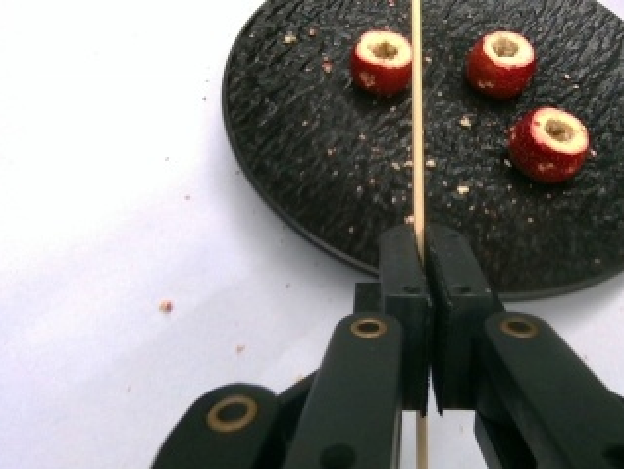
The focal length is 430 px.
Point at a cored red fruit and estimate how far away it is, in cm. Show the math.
Location: (550, 134)
Edges: (509, 144), (587, 144)
Size in pixels = 587 - 509 = 78 px
Actual size ~ 3.0 cm
Depth = focal length * actual size / size in pixels = 430 * 3.0 / 78 = 16.5 cm
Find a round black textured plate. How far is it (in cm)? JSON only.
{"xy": [320, 138], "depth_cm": 18.2}
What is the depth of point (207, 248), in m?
0.168
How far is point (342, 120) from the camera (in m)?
0.190
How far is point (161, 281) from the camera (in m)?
0.160
